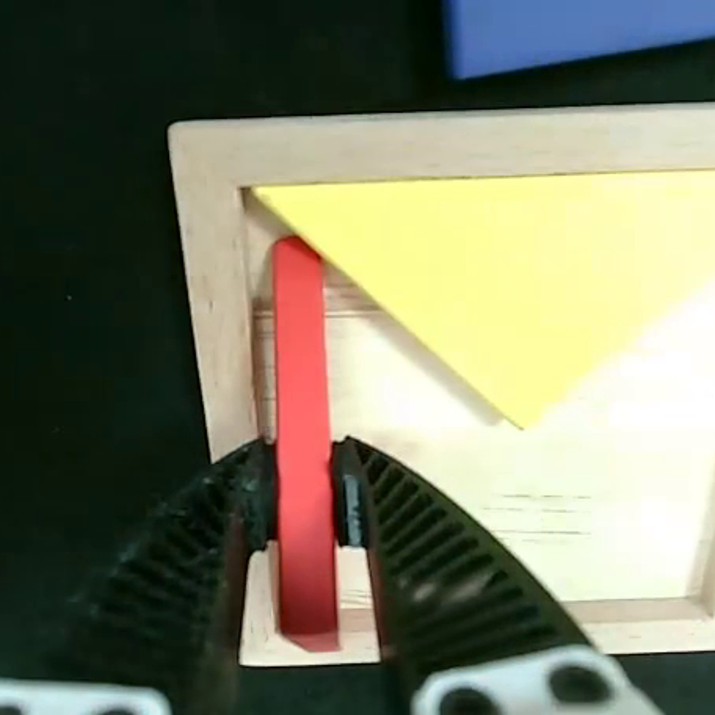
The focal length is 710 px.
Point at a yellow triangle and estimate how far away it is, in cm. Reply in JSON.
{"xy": [538, 267], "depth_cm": 13.2}
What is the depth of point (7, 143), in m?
0.12
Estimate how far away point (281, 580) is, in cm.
12.1
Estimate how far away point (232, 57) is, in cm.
11.9
